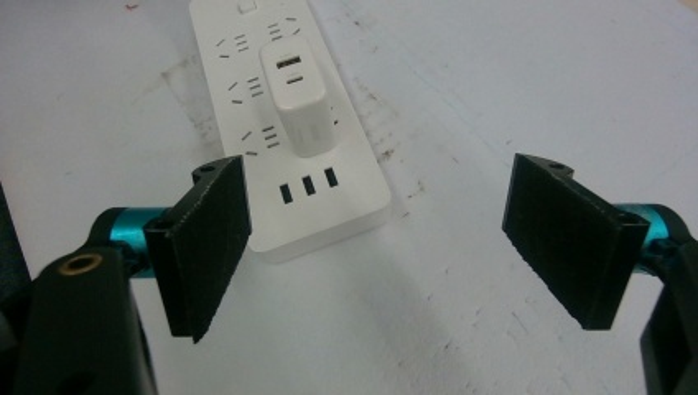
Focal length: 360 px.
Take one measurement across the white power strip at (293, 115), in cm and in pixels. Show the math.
True span ≈ 8.5 cm
Endpoints: (220, 135), (349, 101)
Apparent span = √((349 - 220)² + (135 - 101)²) = 133 px
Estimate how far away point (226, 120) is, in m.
0.23
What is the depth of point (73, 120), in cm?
27.8
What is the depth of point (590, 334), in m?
0.19
